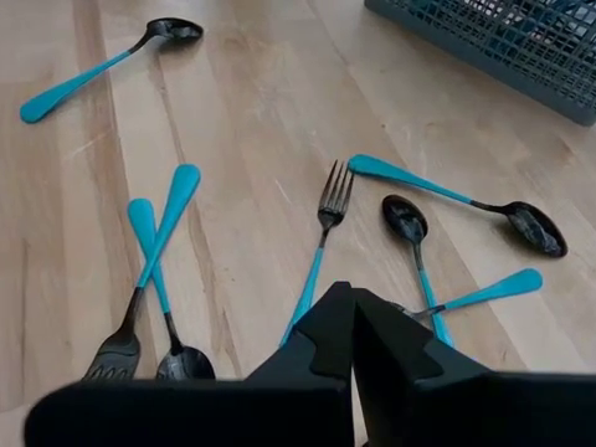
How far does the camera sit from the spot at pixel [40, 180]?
About 31.2 cm.
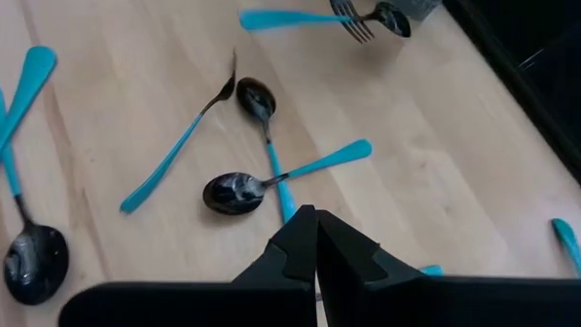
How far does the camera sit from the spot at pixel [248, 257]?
About 23.6 cm.
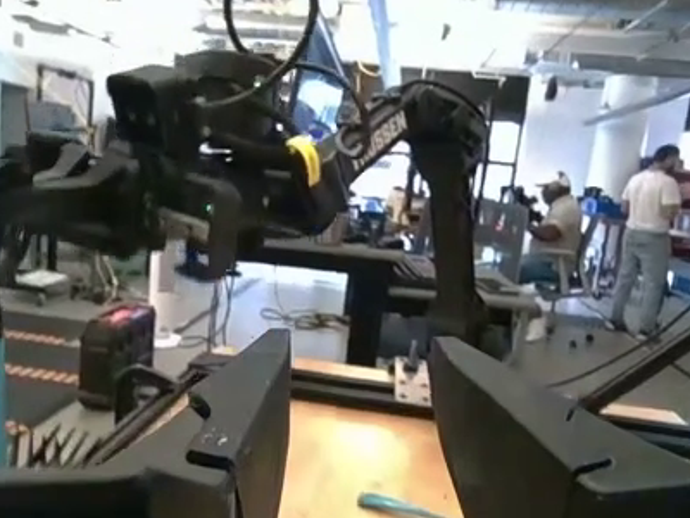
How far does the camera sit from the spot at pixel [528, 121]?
About 526.8 cm.
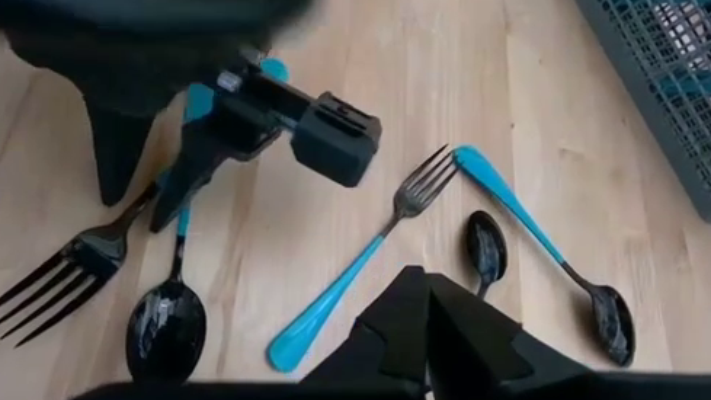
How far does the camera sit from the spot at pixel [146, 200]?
About 24.6 cm.
